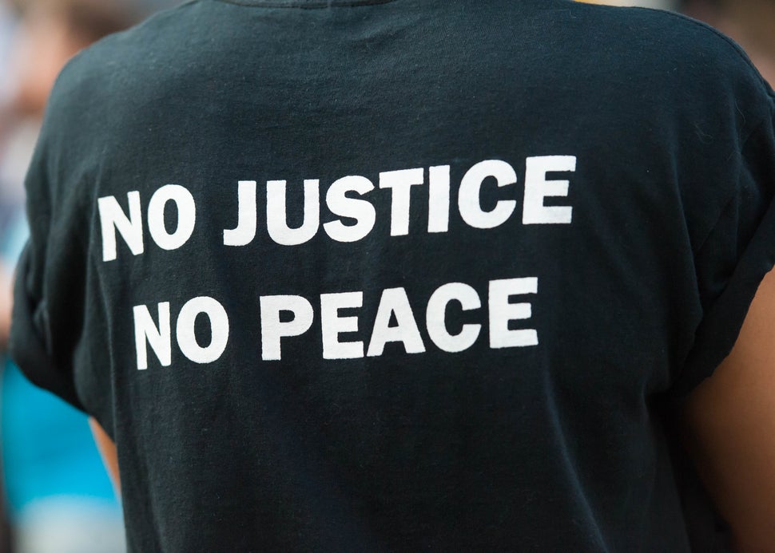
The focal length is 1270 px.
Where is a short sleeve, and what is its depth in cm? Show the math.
Position in the image: (52, 264)
Endpoints: (49, 391), (59, 87)
Size in the image = √((59 - 49)² + (391 - 87)²) = 304 px
True size ≈ 19.0 cm
Depth = focal length × true size / size in the image = 1270 × 19.0 / 304 = 79.4 cm
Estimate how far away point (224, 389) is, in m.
0.706
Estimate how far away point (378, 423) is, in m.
0.691
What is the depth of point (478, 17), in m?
0.697
